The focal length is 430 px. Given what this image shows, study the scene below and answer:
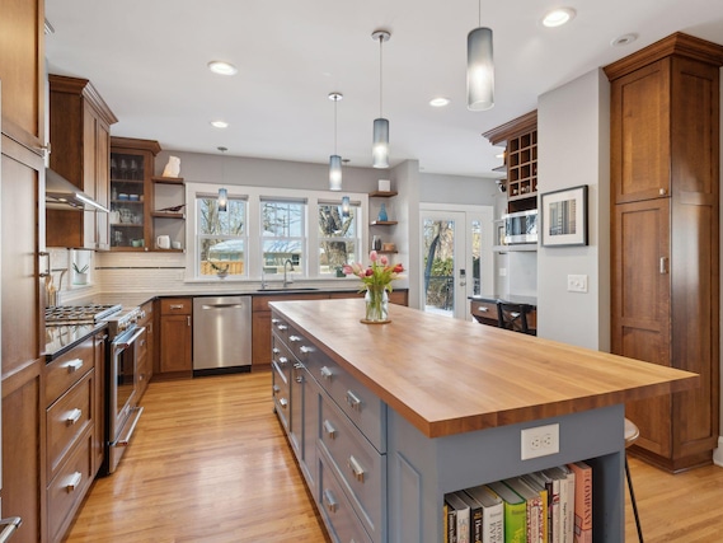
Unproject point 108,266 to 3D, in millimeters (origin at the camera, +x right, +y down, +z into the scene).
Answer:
(-2974, -60, 5108)

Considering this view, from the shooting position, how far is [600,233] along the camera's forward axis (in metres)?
2.98

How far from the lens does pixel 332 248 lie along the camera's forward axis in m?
6.14

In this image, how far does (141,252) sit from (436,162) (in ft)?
13.0

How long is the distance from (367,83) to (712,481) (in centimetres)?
348

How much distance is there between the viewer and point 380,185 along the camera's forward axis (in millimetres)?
6006

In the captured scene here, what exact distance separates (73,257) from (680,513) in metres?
5.02

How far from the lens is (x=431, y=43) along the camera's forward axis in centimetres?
269

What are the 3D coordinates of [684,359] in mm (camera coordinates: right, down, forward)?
(2043, 554, 2637)

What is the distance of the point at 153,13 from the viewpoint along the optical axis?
7.89 feet

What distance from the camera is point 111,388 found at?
258 centimetres

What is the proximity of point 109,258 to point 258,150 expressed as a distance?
7.11 ft

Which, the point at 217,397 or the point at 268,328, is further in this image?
the point at 268,328

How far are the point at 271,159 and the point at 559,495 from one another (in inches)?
209

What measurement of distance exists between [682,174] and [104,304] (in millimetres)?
4351

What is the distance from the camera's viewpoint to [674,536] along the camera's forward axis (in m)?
1.94

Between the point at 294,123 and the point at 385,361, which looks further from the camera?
the point at 294,123

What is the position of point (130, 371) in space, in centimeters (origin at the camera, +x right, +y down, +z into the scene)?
(-160, 70, 301)

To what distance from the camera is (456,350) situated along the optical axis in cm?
171

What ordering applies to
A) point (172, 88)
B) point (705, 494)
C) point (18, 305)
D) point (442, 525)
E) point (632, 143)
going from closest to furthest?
point (442, 525), point (18, 305), point (705, 494), point (632, 143), point (172, 88)

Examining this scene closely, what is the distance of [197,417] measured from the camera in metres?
3.63

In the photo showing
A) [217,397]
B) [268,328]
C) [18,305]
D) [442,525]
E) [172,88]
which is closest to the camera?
[442,525]
